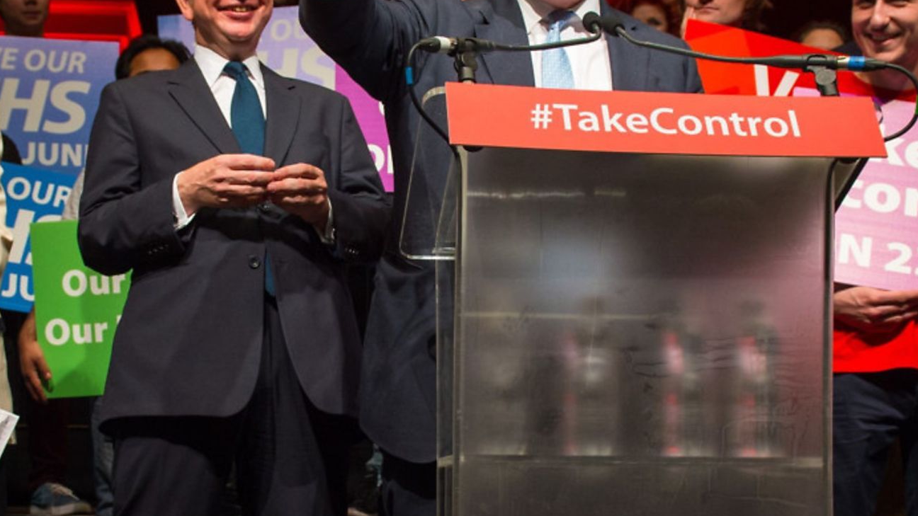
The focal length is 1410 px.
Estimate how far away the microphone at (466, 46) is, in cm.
185.5
